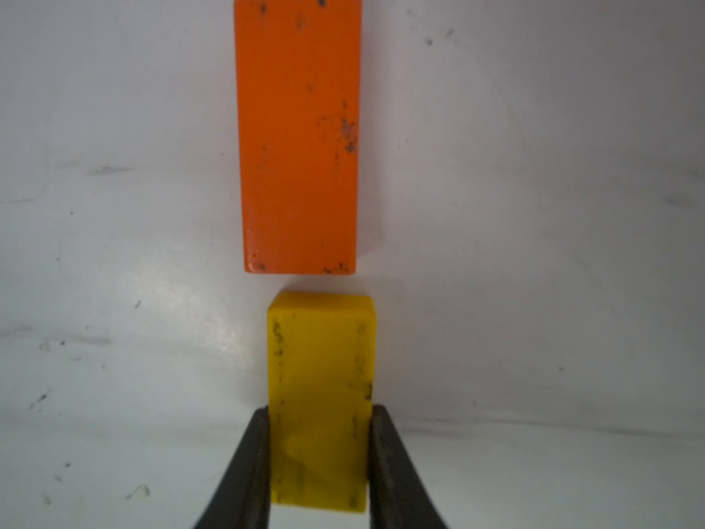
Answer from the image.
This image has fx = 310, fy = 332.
Q: What's the spatial distance between the orange block at (x=298, y=128) and the point at (x=156, y=288)?
A: 6.4 cm.
Q: How far into the scene is the point at (x=455, y=17), counting from the camera?
A: 8.0 cm.
Q: Camera-to-yellow block at (x=321, y=351) range?
A: 8.0 cm.
Q: Between the orange block at (x=298, y=128) and the point at (x=194, y=422), which is at greater depth?
A: The point at (x=194, y=422).
